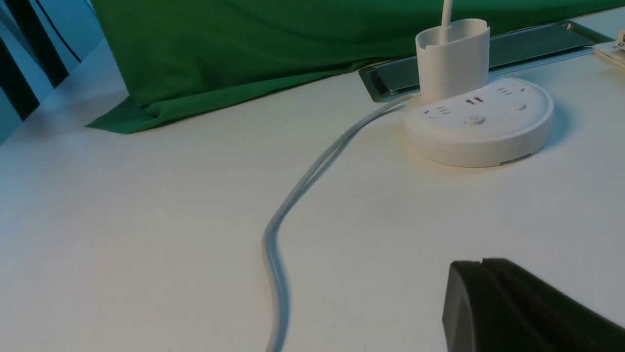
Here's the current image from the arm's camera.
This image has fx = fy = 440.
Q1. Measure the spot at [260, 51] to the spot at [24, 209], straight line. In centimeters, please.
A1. 33.9 centimeters

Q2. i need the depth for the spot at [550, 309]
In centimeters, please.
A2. 9.3 centimeters

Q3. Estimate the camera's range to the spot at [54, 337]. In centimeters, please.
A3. 33.1 centimeters

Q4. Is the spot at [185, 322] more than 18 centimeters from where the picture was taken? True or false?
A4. true

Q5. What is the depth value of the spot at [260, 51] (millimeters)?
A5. 589 millimeters

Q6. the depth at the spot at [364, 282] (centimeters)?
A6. 31.2 centimeters

